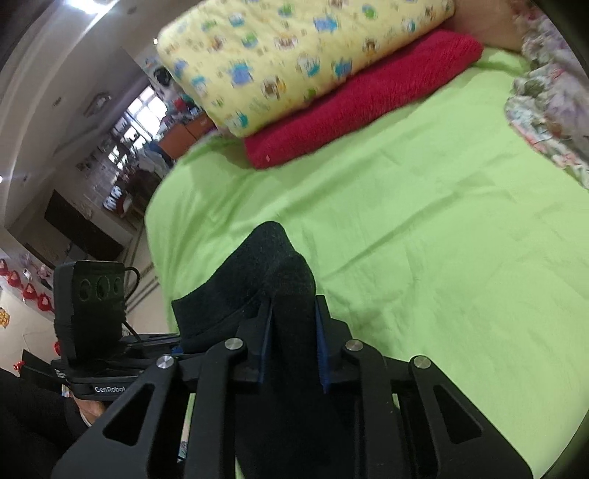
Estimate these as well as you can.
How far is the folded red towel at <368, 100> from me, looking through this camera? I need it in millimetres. 237 millimetres
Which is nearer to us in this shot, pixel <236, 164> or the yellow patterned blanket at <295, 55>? the yellow patterned blanket at <295, 55>
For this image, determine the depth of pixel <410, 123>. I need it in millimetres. 214 millimetres
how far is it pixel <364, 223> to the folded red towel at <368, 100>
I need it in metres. 0.179 metres
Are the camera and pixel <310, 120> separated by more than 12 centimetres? yep
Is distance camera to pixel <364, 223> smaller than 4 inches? nope
